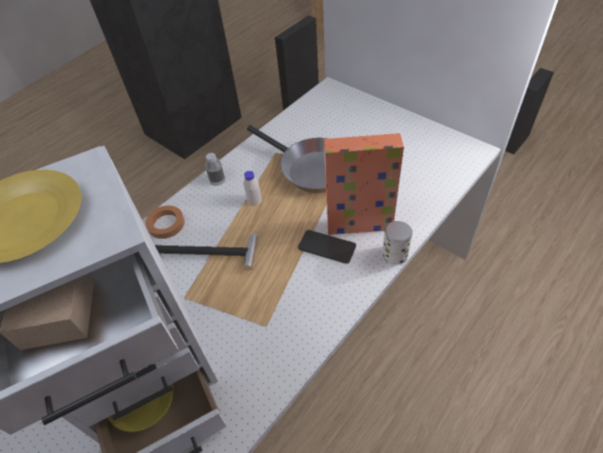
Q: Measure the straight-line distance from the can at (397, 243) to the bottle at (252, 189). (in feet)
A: 1.5
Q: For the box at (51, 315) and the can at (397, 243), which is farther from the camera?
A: can
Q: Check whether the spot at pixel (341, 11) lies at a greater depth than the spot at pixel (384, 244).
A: Yes.
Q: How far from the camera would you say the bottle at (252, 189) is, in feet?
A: 4.7
